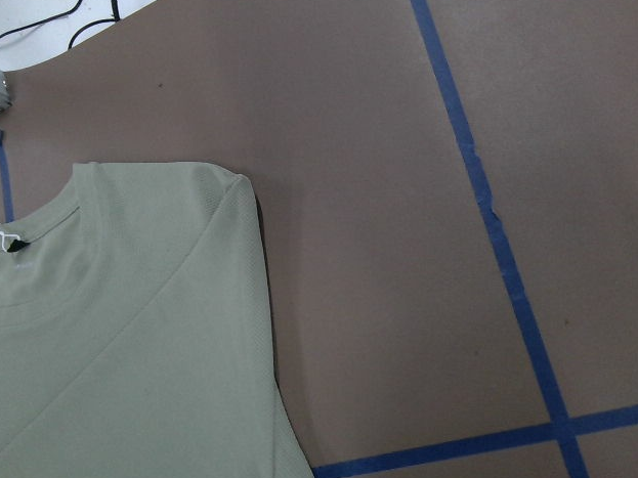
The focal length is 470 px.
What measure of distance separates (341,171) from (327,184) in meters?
0.014

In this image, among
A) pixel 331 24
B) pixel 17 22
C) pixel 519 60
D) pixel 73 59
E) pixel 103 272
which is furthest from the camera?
pixel 17 22

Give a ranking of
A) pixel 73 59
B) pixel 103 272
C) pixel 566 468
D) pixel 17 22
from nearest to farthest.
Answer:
pixel 566 468 → pixel 103 272 → pixel 73 59 → pixel 17 22

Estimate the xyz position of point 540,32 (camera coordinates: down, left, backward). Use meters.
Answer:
(-0.133, -0.142, -0.302)

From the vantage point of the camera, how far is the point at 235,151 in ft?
1.216

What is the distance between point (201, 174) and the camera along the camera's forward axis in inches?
14.75

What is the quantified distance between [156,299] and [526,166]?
28.7cm

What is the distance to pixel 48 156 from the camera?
0.437 meters

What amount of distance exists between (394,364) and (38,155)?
0.374 m

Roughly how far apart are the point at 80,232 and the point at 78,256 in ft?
0.068

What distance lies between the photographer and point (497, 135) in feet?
0.997

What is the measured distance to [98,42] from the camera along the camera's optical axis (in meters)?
0.433

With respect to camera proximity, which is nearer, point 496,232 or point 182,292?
point 496,232

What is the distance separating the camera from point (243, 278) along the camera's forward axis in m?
0.348

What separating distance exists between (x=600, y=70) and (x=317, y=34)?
194mm

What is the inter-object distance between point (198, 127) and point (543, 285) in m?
0.280

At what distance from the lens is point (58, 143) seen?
43.5 cm

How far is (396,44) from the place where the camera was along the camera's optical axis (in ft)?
1.098

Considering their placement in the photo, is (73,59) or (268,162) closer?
(268,162)

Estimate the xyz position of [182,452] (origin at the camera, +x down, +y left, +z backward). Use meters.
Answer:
(0.158, 0.100, -0.350)

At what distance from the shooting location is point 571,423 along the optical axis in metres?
0.271

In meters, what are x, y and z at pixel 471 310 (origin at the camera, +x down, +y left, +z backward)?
(0.045, -0.096, -0.297)
